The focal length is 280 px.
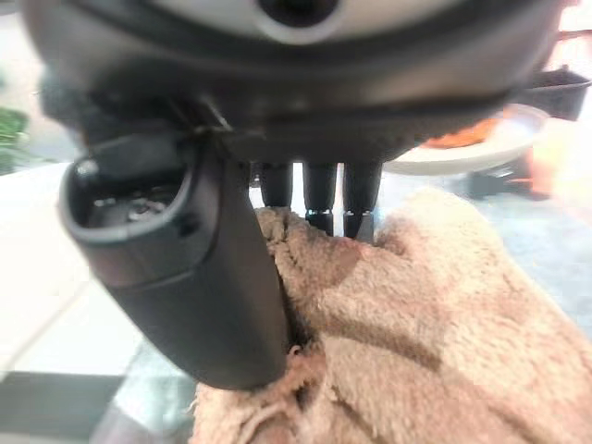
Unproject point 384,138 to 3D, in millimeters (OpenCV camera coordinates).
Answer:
(21, -21, 65)

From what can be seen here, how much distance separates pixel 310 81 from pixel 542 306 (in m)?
0.094

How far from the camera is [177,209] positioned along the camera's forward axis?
1.86 inches

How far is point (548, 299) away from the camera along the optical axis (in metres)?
0.084

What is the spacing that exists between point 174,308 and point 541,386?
95 mm

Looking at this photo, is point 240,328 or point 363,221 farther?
point 363,221

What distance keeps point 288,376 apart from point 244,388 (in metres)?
0.012

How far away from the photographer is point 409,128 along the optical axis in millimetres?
60

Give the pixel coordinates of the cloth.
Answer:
(443, 324)

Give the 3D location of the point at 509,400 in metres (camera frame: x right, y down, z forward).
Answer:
(0.055, 0.044, 0.069)

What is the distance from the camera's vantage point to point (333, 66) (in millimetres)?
47

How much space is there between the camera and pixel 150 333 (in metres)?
0.061

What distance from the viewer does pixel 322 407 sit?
7.0 cm

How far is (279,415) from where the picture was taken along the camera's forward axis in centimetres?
7.1

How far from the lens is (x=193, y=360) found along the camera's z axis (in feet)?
0.218

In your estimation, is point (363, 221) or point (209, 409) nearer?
point (209, 409)

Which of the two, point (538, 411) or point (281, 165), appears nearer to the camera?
point (538, 411)

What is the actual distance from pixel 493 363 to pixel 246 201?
0.079 meters
